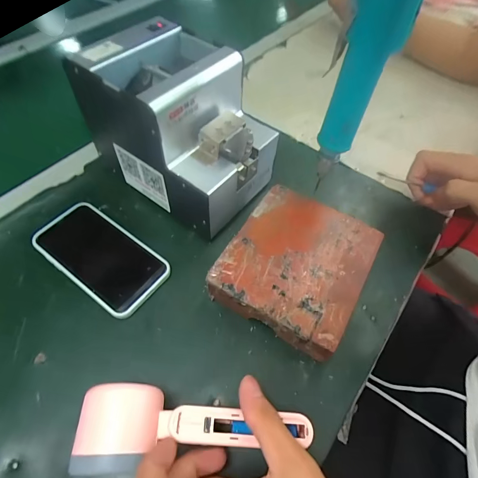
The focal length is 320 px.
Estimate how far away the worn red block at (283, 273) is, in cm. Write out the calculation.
Endpoints: (228, 243), (351, 316)
True span ~ 14.7 cm
Apparent span = sqrt((351 - 228)**2 + (316 - 243)**2) = 143 px
Distance = focal length * true span / apparent span = 320 * 14.7 / 143 = 32.9 cm
